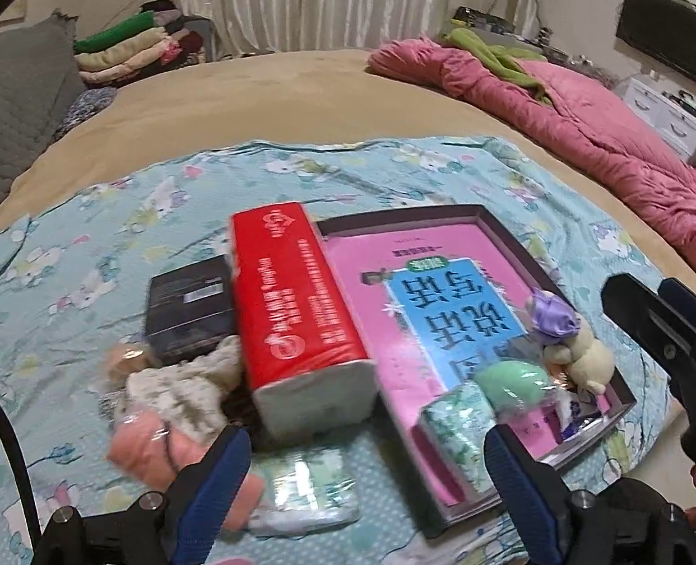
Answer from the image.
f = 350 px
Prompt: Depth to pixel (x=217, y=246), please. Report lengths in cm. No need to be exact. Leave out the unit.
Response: 39

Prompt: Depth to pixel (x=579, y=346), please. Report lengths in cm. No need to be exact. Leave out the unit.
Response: 23

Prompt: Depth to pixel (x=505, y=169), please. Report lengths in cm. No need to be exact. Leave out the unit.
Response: 56

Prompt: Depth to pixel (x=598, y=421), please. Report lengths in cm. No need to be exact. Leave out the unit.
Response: 22

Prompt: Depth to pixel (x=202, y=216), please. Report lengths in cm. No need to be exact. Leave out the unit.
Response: 43

